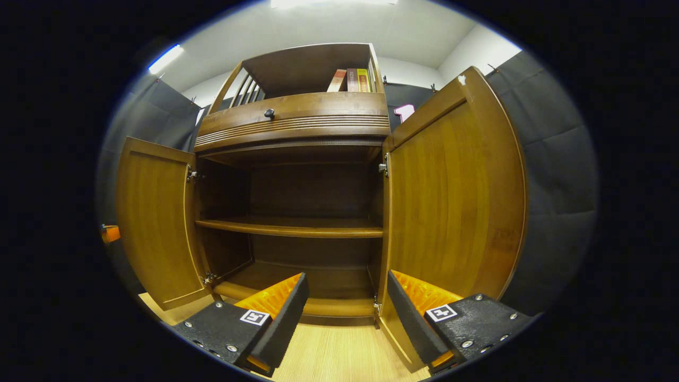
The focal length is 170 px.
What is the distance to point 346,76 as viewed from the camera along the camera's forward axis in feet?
1.77

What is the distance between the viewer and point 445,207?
0.533 ft

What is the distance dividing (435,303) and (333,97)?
1.529ft

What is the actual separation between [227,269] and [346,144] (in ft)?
2.13

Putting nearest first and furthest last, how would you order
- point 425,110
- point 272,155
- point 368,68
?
point 425,110
point 272,155
point 368,68

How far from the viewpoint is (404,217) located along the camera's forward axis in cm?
27.5

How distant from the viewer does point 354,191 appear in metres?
0.69

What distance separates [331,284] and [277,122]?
0.62 metres

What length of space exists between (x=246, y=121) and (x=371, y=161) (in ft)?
1.33

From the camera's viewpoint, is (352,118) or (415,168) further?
(352,118)

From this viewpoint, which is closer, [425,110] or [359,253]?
[425,110]

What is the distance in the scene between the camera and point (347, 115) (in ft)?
1.16

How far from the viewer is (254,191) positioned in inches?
28.47

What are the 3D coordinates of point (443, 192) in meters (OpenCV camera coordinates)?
(0.116, -0.002, 0.167)

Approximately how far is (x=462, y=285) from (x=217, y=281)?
26.12 inches

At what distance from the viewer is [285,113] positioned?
0.36 meters

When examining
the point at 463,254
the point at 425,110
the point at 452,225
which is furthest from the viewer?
the point at 425,110

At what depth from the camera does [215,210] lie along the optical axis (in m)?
0.47

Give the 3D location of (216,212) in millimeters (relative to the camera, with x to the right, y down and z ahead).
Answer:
(-433, 70, 473)

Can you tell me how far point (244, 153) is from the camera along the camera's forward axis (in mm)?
416

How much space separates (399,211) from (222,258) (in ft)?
2.02

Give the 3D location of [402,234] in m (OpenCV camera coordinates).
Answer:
(0.109, 0.080, 0.278)
